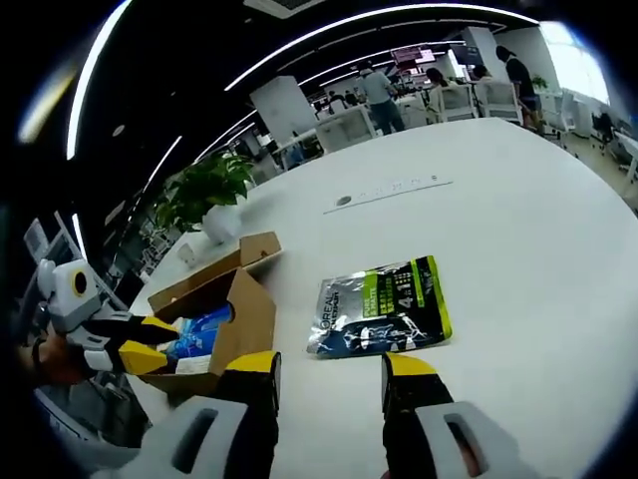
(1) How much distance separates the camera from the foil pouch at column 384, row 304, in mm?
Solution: approx. 233 mm
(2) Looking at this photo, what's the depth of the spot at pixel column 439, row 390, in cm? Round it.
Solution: approx. 6 cm
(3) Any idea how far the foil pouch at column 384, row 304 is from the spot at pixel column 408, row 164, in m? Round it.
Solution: approx. 0.43 m
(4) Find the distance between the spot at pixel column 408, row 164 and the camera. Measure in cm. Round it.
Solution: approx. 50 cm
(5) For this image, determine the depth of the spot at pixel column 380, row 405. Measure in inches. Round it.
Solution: approx. 6 in
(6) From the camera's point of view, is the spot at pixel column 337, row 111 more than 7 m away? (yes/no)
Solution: no
